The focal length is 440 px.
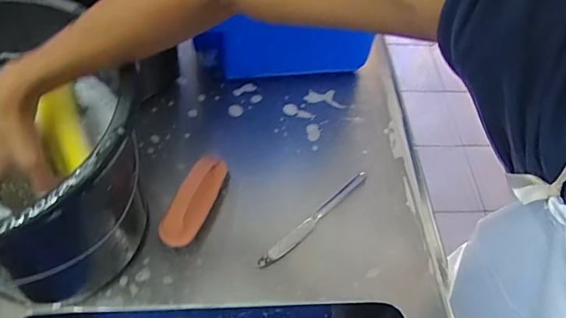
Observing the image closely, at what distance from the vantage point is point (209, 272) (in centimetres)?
60.4

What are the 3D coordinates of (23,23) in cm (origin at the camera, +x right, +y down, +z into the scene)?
(-28.9, -15.1, 49.1)

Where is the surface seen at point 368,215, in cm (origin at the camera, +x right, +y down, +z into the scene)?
(13.0, 8.6, 67.3)

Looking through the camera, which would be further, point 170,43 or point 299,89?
point 299,89

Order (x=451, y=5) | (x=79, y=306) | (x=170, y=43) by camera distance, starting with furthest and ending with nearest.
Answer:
1. (x=79, y=306)
2. (x=170, y=43)
3. (x=451, y=5)

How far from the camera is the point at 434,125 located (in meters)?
1.804

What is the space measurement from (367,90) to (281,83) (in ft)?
0.543

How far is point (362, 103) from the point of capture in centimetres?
80.9

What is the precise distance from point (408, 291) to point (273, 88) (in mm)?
404

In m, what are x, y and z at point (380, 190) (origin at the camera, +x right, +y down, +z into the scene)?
(0.153, 0.050, 0.697)

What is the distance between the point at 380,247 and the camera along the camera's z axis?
0.646 m

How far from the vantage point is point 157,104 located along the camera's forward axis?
0.755 metres

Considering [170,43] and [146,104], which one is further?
[146,104]

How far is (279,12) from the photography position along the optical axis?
349mm

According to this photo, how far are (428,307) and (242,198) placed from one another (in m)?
0.305

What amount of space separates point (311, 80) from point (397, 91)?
0.543 ft

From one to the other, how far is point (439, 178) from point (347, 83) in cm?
100.4

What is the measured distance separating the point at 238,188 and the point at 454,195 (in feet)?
3.884

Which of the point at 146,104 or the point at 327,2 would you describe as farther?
the point at 146,104

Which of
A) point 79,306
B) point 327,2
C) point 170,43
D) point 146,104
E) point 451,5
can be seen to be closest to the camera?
point 451,5

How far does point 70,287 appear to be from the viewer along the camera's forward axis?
568 mm

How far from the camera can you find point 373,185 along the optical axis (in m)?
0.700

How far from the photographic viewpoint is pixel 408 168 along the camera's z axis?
0.729 metres
